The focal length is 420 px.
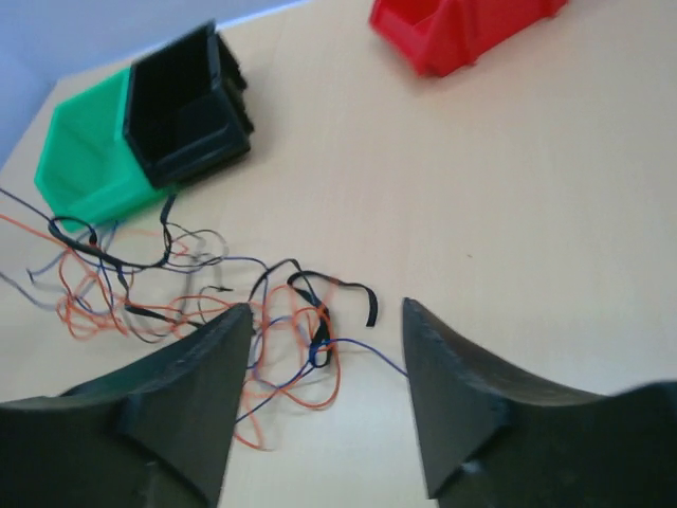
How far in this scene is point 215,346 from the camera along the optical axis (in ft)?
0.34

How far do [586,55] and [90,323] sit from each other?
21.39 inches

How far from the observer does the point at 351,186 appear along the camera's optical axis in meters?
0.39

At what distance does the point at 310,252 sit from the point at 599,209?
0.747 feet

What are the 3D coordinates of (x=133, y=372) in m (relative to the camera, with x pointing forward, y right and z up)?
(0.085, -0.042, -0.024)

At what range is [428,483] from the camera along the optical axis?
0.11m

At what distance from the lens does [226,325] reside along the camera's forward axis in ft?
0.39

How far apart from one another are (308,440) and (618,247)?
251 millimetres

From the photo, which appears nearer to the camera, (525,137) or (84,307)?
(525,137)

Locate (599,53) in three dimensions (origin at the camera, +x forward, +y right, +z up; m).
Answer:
(0.364, 0.228, 0.180)

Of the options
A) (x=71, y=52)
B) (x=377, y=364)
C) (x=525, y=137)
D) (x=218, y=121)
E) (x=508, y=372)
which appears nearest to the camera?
(x=508, y=372)

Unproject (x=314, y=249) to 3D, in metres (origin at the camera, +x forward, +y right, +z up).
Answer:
(0.373, -0.023, 0.007)

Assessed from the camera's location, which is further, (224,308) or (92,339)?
(92,339)

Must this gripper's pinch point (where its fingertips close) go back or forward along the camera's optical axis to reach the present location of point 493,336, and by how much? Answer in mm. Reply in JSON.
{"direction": "forward", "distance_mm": 133}

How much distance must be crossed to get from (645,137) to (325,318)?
0.28 m

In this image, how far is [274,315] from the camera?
0.35 meters

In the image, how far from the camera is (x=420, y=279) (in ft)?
1.06

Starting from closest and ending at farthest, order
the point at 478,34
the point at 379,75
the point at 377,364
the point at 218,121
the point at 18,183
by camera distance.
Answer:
the point at 377,364 < the point at 478,34 < the point at 379,75 < the point at 218,121 < the point at 18,183

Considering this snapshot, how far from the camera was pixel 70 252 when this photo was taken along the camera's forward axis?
0.50 metres

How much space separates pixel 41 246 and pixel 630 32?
688mm

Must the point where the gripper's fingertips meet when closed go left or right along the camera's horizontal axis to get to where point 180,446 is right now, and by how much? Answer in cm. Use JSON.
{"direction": "left", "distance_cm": 2.7}

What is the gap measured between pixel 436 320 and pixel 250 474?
23.9 cm

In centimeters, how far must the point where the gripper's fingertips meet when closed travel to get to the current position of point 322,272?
20.9

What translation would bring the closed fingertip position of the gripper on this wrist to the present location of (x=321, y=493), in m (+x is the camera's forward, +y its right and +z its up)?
(0.123, -0.008, -0.136)

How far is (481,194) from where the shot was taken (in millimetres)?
339

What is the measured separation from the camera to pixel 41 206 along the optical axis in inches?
22.97

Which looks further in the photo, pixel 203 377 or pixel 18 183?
pixel 18 183
